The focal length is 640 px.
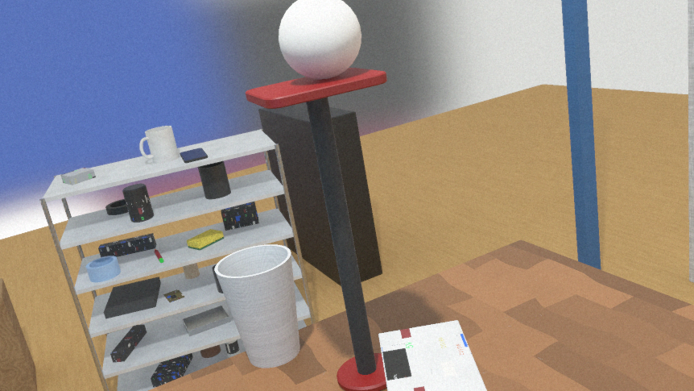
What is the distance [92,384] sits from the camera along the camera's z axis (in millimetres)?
2402

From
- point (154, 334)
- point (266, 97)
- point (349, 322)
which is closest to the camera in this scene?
point (266, 97)

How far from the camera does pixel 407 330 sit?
1.622ft

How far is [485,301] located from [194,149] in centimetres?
165.6

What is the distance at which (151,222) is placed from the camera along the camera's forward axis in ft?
6.690

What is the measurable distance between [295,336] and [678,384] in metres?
0.353

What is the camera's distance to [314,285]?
2.885 meters

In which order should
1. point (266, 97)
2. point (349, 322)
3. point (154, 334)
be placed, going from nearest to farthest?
point (266, 97)
point (349, 322)
point (154, 334)

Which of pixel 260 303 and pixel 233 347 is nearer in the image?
pixel 260 303

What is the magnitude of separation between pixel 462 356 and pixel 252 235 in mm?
1824

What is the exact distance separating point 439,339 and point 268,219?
192.0 cm

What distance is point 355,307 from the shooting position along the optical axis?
0.579 m

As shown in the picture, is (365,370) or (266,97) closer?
(266,97)

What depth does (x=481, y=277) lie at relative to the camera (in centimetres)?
76.4

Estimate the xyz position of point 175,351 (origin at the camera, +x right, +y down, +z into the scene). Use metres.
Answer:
(-0.585, 0.529, 2.191)

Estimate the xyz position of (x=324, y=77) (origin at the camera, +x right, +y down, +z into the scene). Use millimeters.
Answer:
(-18, -95, 518)

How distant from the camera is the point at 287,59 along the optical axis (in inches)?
20.09

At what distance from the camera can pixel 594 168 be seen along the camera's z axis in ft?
7.402

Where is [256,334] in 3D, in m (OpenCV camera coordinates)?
(-0.090, 0.139, 0.640)

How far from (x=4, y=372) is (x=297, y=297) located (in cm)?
109.9

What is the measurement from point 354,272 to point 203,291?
176.1cm

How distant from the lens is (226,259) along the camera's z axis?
66.8cm

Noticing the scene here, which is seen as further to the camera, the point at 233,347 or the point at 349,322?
the point at 233,347
